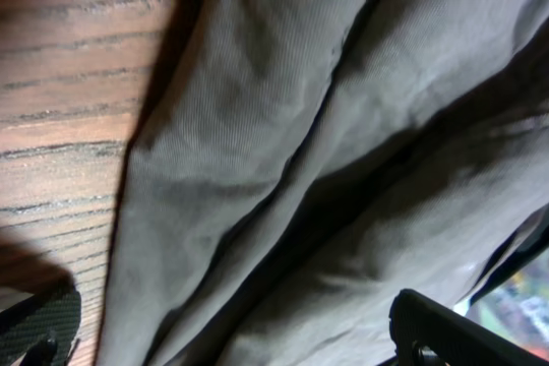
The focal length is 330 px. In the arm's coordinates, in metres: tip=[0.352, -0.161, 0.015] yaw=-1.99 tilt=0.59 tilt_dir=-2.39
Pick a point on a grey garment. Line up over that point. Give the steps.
Grey garment: pixel (232, 187)
Spot straight below the gripper: (209, 263)
Offset right in the picture ≈ 0.007 m
Offset up in the picture ≈ 0.029 m
Picture right, in the arm's axes = (cos(yaw), sin(yaw)) = (cos(-1.99), sin(-1.99)) = (-0.407, -0.913)
Picture up, in the arm's axes = (-sin(yaw), cos(yaw)) = (0.913, -0.407)
Move = offset right × picture right + offset up × picture up = 0.007 × (-0.407, -0.913) + 0.029 × (0.913, -0.407) = (0.024, -0.018) m
New position = tip + move = (0.352, -0.161) + (0.024, -0.018) = (0.376, -0.179) m
Length of the move = √(0.024² + (-0.018)²) = 0.030 m
Lined up to begin with (within 0.02 m)? 0.030 ≥ 0.02, so no
